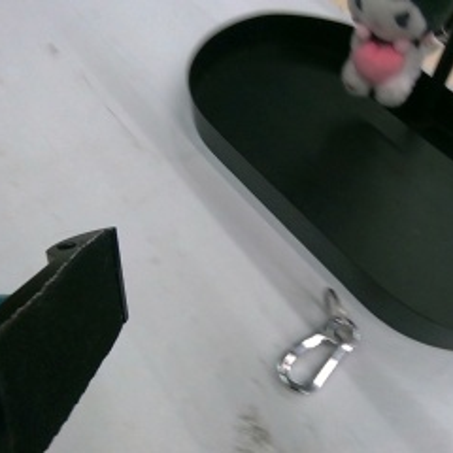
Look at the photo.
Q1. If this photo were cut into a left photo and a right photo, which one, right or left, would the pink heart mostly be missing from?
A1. left

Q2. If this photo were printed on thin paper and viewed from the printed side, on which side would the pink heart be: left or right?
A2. right

